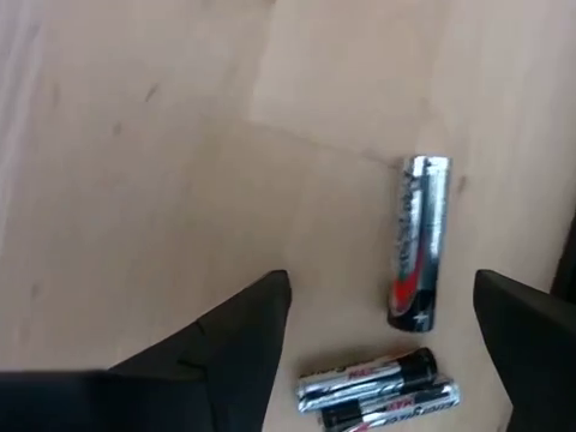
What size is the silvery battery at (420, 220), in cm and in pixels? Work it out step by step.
Physical size ≈ 4.6 cm
Edges: (410, 331), (427, 156)
Size in pixels = √((427 − 410)² + (331 − 156)²) = 176 px
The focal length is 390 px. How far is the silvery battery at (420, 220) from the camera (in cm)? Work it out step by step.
Distance = focal length × physical size / size in pixels = 390 × 4.6 / 176 = 10.2 cm
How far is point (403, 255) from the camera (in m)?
0.103
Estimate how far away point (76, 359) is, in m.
0.094
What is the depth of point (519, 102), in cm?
11.5
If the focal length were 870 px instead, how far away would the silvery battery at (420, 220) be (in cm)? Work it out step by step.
Distance = focal length × physical size / size in pixels = 870 × 4.6 / 176 = 22.7 cm
